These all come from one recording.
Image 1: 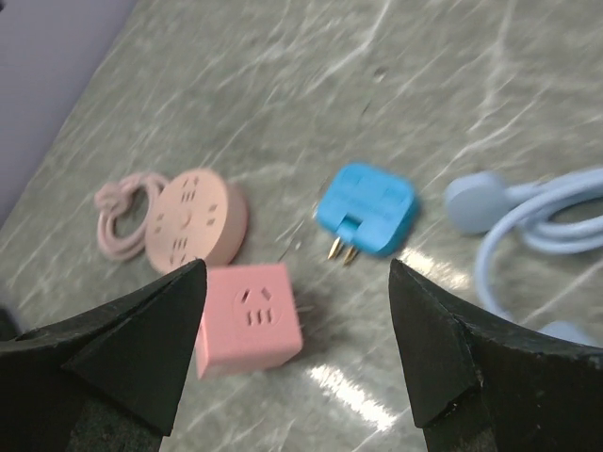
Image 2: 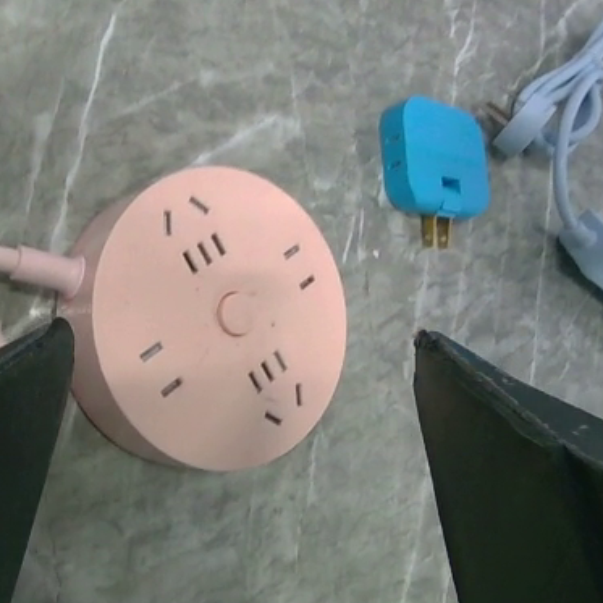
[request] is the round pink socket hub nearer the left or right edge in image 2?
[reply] left
